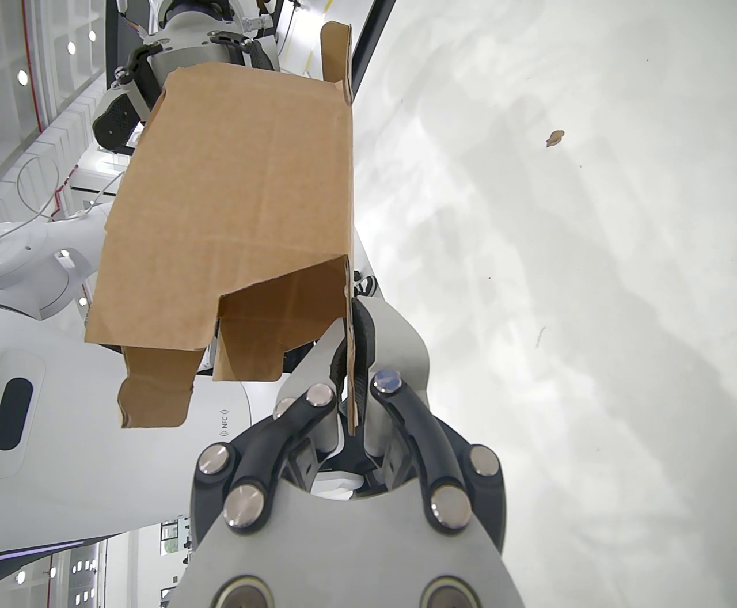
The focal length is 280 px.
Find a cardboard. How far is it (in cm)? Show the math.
Location: (231, 218)
Endpoints: (106, 224), (352, 224)
Size in pixels = 352 - 106 = 246 px
Physical size ≈ 8.1 cm
Depth = focal length * physical size / size in pixels = 280 * 8.1 / 246 = 9.2 cm
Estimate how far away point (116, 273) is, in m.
0.086
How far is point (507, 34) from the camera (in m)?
0.240
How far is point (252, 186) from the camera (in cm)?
10.2
